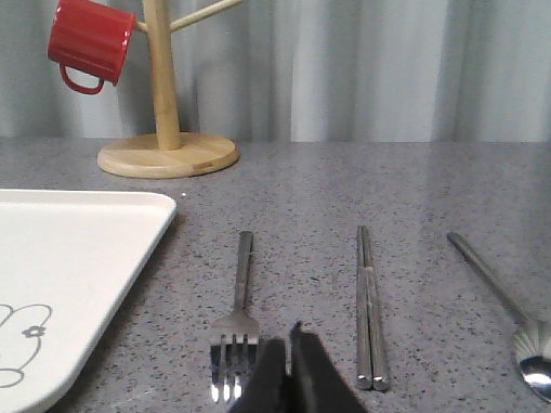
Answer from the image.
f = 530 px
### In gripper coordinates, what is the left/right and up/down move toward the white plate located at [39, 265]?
left 166 millimetres, down 76 millimetres

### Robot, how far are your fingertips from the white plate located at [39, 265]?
roughly 292 millimetres

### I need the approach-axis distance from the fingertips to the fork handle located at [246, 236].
roughly 273 millimetres

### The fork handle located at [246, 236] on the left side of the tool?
yes

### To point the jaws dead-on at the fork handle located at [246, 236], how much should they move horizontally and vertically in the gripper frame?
left 32 millimetres, down 73 millimetres

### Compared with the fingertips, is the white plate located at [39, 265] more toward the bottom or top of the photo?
top

